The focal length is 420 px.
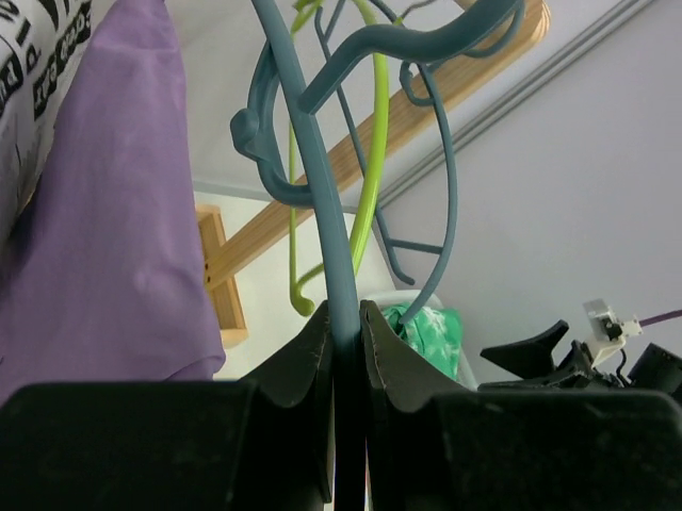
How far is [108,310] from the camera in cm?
17.0

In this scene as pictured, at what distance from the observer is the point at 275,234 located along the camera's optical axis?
0.556 meters

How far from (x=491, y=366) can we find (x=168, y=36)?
2.954ft

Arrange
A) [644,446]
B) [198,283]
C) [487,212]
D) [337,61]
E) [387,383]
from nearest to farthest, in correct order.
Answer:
[644,446], [387,383], [337,61], [198,283], [487,212]

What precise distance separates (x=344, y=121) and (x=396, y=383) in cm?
76.0

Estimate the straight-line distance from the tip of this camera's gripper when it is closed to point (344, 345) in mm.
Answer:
42

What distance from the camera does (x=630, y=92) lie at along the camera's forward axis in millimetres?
747

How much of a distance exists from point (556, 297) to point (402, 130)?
0.600 metres

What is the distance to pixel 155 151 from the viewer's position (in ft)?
0.625

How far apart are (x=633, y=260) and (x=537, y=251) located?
6.66 inches

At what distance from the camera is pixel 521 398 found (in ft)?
0.109

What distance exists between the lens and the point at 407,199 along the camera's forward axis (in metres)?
1.085

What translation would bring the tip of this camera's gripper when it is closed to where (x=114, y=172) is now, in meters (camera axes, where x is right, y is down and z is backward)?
(-0.104, -0.056, -0.034)

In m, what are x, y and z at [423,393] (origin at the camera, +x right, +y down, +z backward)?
(0.014, 0.025, -0.074)

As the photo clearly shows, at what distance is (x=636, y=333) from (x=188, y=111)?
680 mm

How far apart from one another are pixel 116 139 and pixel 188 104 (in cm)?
49.5

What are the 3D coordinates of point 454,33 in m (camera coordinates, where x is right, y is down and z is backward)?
(0.025, -0.052, -0.096)

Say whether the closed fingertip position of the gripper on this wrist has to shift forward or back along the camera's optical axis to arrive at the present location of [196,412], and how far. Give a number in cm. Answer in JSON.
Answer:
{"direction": "back", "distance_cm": 11.7}

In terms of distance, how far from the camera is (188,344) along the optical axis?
0.167 meters

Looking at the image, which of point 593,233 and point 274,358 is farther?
point 593,233

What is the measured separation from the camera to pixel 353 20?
58.8cm

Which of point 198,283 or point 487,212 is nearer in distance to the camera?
point 198,283

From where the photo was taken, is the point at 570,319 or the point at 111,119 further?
the point at 570,319

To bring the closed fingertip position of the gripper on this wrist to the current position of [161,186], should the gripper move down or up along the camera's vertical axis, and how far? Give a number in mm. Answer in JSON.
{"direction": "up", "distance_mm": 50}

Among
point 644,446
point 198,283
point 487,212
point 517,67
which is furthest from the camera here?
point 487,212

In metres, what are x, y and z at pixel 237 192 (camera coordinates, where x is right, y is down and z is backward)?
(-0.222, -0.130, -0.846)

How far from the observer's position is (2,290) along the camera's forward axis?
0.588 feet
